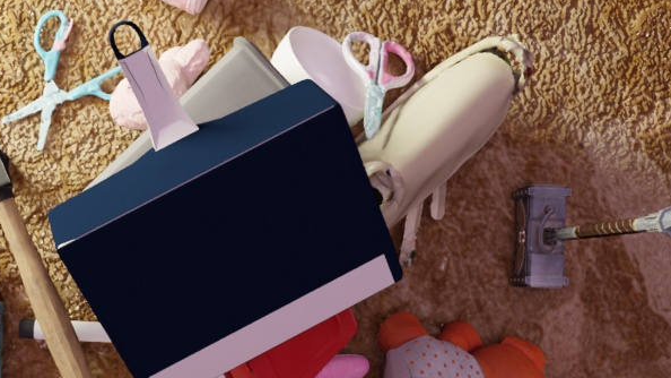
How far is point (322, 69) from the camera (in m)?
0.951
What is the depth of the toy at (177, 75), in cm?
96.8
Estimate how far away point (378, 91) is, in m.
0.952
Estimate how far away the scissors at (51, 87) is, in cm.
100.3
